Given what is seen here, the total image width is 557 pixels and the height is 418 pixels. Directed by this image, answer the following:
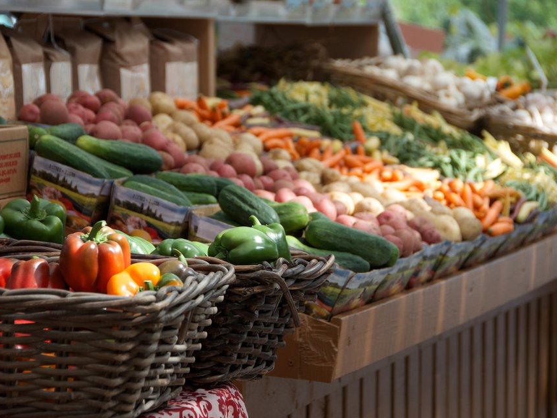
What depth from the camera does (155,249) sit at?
1888 mm

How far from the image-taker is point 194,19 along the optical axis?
14.1 feet

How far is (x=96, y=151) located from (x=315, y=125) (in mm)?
2106

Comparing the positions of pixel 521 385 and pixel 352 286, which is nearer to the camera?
pixel 352 286

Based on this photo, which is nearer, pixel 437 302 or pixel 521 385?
pixel 437 302

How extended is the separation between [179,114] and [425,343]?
5.22 feet

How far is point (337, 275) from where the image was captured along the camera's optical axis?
2401 millimetres

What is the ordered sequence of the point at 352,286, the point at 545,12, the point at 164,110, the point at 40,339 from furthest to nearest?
1. the point at 545,12
2. the point at 164,110
3. the point at 352,286
4. the point at 40,339

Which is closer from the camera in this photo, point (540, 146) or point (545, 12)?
point (540, 146)

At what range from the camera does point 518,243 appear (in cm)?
373

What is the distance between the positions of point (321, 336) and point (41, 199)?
96cm

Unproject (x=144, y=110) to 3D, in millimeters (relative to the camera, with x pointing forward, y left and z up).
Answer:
(3404, 609, 447)

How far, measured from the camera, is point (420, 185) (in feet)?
12.6

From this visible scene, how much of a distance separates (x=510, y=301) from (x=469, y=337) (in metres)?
0.39

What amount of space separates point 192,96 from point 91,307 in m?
3.02

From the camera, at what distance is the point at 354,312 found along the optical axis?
249cm

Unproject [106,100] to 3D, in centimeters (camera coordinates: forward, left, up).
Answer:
(339, 78, 49)

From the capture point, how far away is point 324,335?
7.83 feet

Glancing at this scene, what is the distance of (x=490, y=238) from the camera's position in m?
3.42

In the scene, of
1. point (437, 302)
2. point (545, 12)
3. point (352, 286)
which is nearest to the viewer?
point (352, 286)

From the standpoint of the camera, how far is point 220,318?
1.70 m

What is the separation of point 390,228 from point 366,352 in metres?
0.59

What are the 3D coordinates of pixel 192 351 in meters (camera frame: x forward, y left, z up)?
(1.57, 0.18, -0.30)
